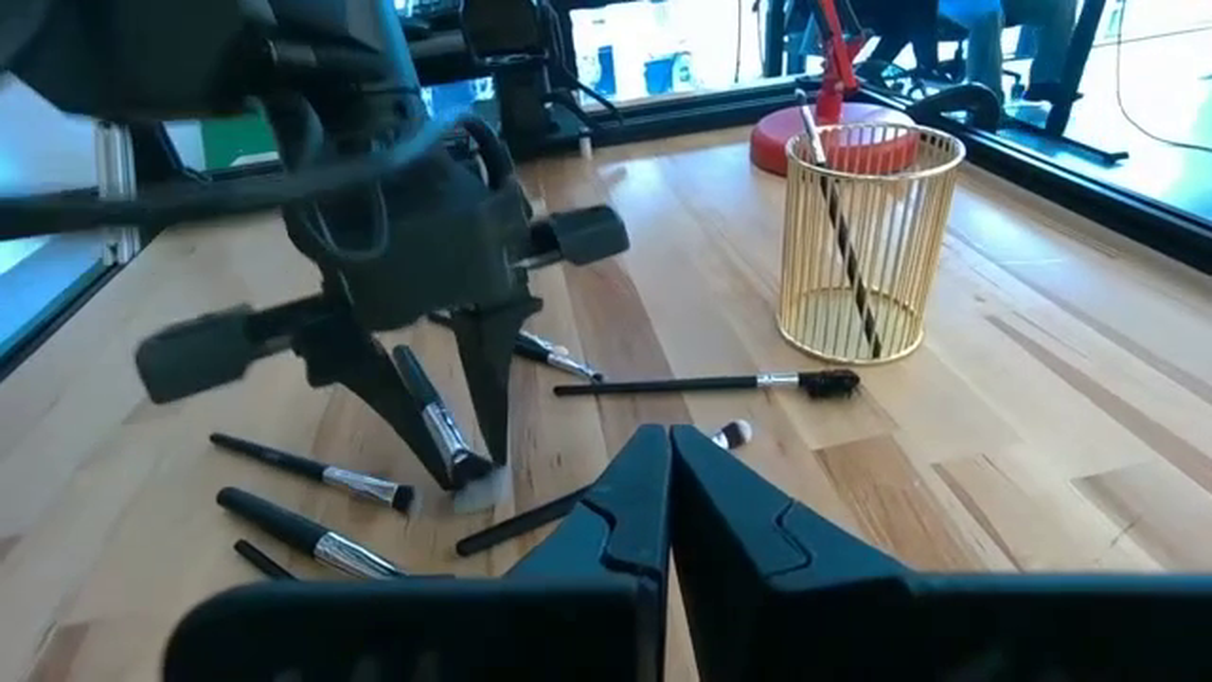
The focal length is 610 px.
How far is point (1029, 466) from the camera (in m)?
0.251
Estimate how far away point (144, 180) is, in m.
0.559
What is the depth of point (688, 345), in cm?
34.2
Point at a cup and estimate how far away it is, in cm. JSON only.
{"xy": [872, 239], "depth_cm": 28.5}
